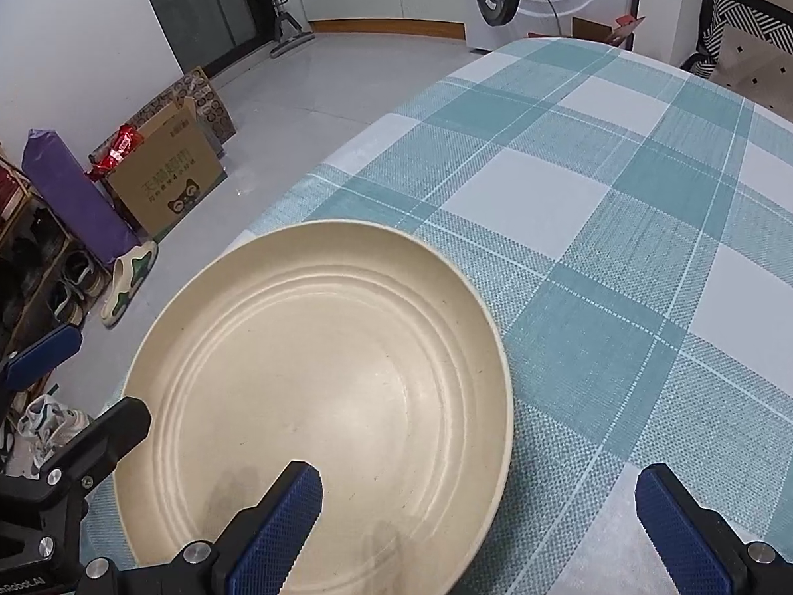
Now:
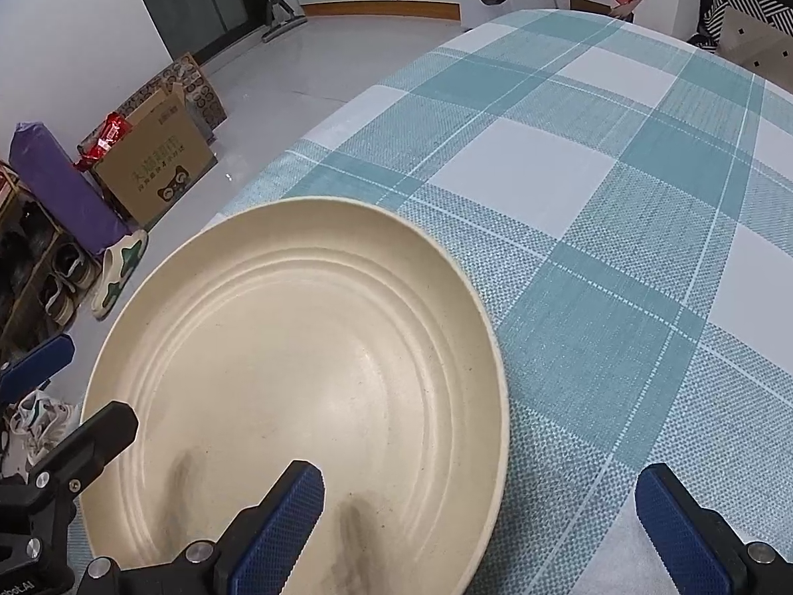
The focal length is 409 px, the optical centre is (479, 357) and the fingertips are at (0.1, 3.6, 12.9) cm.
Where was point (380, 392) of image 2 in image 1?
[397, 392]
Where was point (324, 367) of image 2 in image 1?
[346, 371]
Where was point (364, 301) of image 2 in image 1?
[384, 312]
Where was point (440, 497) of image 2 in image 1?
[453, 483]
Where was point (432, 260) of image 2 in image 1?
[447, 277]
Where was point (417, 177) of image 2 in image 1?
[431, 202]
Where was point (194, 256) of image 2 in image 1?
[228, 269]
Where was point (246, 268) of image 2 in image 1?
[276, 283]
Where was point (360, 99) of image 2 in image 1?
[376, 126]
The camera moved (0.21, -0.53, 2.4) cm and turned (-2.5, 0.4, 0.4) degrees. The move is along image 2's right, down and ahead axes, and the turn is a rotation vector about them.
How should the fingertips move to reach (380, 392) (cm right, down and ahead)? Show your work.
Match in image 1: (397, 392)
Lens distortion: small
Corrected for the turn = (397, 392) rotated by (2.5, -0.4, -0.4) degrees = (394, 375)
Shift in y = 375 − 392 = -17 px
Pixels from centre = 375 − 357 = 18 px
Depth = (focal length × move down − pixels from centre × move ahead) / shift = (409 × (-0.53) − 18 × 2.4) / (-17) = (-216.77 − 43.2) / (-17) = -259.97 / (-17) = 15.3 cm
Right of the camera = (x − centre x) × depth / focal length = (380 − 479) × 15.3 / 409 = -3.7 cm
Down from the camera = (y − centre y) × depth / focal length = (392 − 357) × 15.3 / 409 = 1.3 cm
Offset = (right, down, depth) − fingertips = (-3.7, 1.3, 15.3) − (0.1, 3.6, 12.9) = (-3.8, -2.3, 2.4) cm
Between the fingers? no
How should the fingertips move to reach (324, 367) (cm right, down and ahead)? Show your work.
Match in image 1: (346, 371)
Lens distortion: too large to triangulate
Estimated depth ≈ 15.1 cm
Right of the camera ≈ -6.0 cm
Down from the camera ≈ 0.4 cm
Offset = (right, down, depth) − fingertips = (-6.0, 0.4, 15.1) − (0.1, 3.6, 12.9) = (-6.1, -3.2, 2.2) cm
Between the fingers? no
